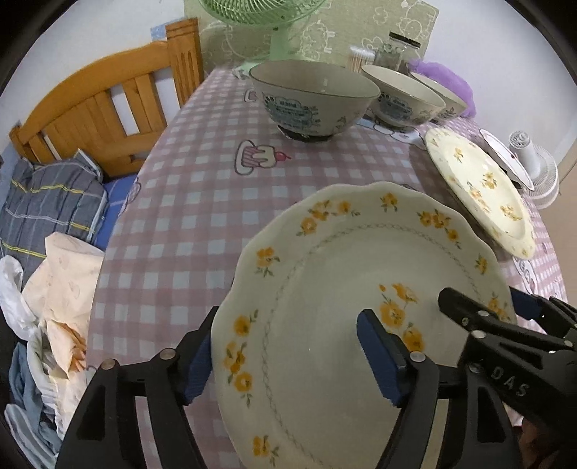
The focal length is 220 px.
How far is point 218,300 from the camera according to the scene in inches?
5.16

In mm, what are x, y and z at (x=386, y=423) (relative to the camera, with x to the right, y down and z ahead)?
(60, 107, 99)

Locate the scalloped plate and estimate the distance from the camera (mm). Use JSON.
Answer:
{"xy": [343, 288], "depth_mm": 138}

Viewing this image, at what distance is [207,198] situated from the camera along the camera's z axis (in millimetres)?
167

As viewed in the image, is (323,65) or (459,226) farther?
(323,65)

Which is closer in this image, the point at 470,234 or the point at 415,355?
the point at 415,355

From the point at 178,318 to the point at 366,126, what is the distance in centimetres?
29.3

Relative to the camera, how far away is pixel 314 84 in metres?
0.198

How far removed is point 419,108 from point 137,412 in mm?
383

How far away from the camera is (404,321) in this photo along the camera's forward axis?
0.426ft

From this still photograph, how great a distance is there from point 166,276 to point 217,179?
0.304ft

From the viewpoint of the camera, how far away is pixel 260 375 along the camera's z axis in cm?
10.2

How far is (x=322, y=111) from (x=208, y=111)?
6.92 inches

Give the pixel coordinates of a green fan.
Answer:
[267, 21]

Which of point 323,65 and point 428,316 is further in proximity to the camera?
point 323,65

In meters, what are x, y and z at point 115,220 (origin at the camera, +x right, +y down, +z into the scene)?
(-0.496, -0.089, 0.477)

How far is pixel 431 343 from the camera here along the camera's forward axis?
0.122 meters

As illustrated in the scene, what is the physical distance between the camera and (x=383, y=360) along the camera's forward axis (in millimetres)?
79

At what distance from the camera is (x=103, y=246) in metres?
0.446
